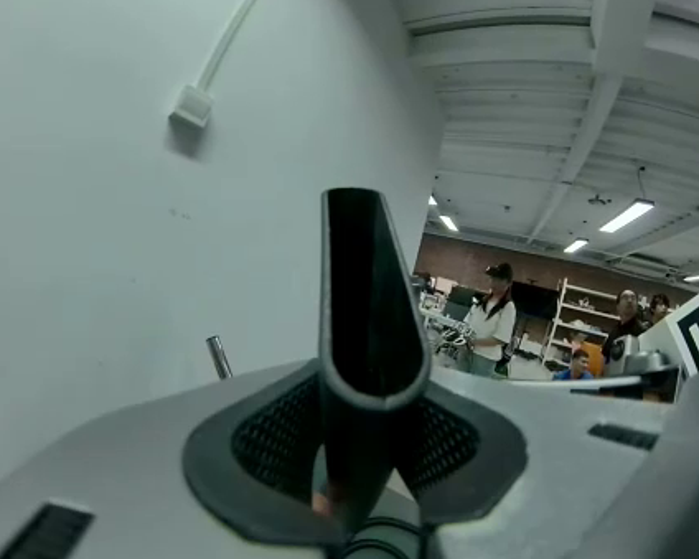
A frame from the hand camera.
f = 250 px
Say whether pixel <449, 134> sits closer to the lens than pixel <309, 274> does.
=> No
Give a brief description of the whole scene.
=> A dark gripper part rises in front of a pale surface, with a plain, light-coloured wall on the left. On the right, the view opens into a workspace with several people, shelving and assorted equipment under a white beamed ceiling with bright lights.
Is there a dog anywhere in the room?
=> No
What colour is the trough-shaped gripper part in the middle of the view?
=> Black
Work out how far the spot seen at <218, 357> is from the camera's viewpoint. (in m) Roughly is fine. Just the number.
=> 0.5
